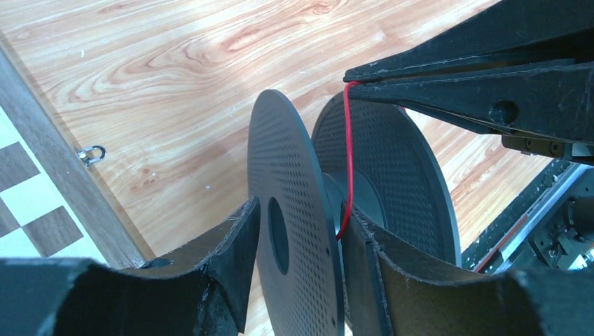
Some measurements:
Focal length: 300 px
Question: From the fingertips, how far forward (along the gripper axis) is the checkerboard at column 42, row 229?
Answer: 0.030 m

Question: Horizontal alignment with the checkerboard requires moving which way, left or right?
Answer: Left

